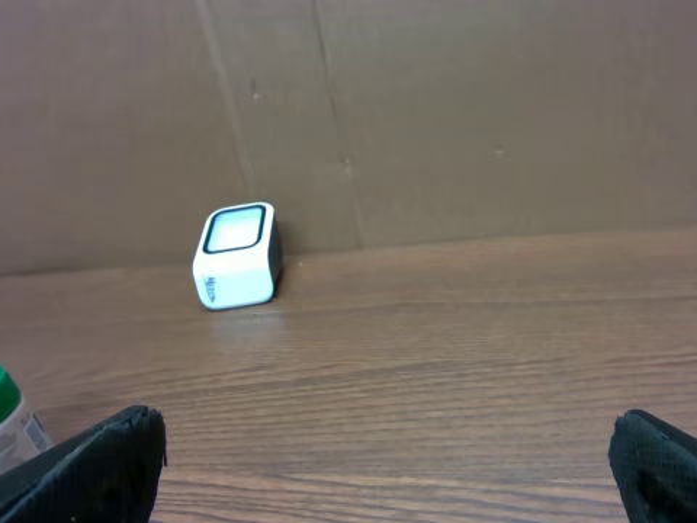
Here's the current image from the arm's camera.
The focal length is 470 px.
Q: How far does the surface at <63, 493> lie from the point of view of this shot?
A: 7.1 centimetres.
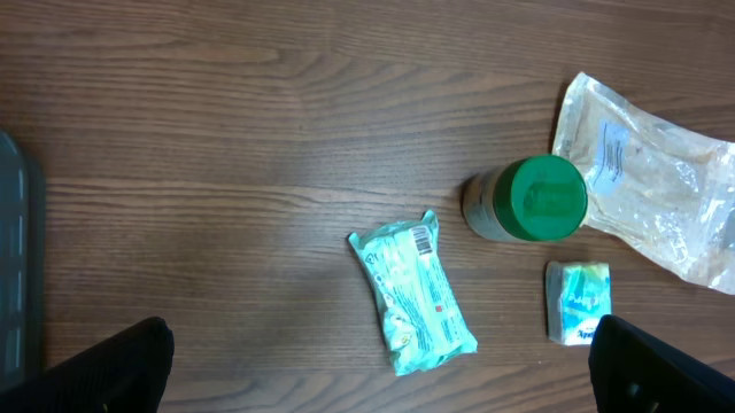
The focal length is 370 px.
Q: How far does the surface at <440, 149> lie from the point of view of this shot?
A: 35.4 centimetres.
